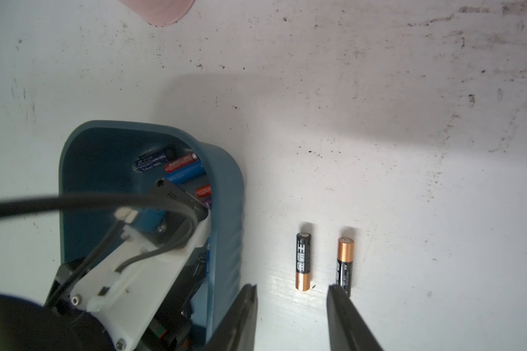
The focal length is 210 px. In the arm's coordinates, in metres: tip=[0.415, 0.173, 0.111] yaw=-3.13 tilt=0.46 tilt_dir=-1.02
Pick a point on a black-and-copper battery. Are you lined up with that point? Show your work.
Black-and-copper battery: pixel (303, 237)
Spot straight below the gripper: (315, 228)
Gap right in the picture: about -0.009 m
Gap up in the picture: about -0.005 m
Picture right, in the arm's axes = (cos(yaw), sin(yaw)) = (cos(-3.13), sin(-3.13)) = (-1.000, -0.012)
Picture up, in the arm's axes = (-sin(yaw), cos(yaw)) = (0.012, -1.000)
Move = gap right * picture right + gap up * picture up = -0.009 * (-1.000, -0.012) + (-0.005) * (0.012, -1.000) = (0.009, 0.005) m
Goal = tip + move = (0.415, 0.173) + (0.009, 0.005) = (0.424, 0.178) m
Length of the move = sqrt(0.009^2 + 0.005^2) = 0.010 m
Lined up (within 0.02 m)? 0.010 < 0.02, so yes
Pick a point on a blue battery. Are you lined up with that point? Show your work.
Blue battery: pixel (193, 171)
Spot straight below the gripper: (315, 228)
Gap right in the picture: about -0.122 m
Gap up in the picture: about 0.049 m
Picture right, in the arm's axes = (cos(yaw), sin(yaw)) = (cos(-3.13), sin(-3.13)) = (-1.000, -0.012)
Picture up, in the arm's axes = (-sin(yaw), cos(yaw)) = (0.012, -1.000)
Move = gap right * picture right + gap up * picture up = -0.122 * (-1.000, -0.012) + 0.049 * (0.012, -1.000) = (0.123, -0.048) m
Goal = tip + move = (0.415, 0.173) + (0.123, -0.048) = (0.538, 0.125) m
Length of the move = sqrt(0.123^2 + (-0.048)^2) = 0.132 m
Lined up (within 0.02 m)? 0.132 >= 0.02, so no
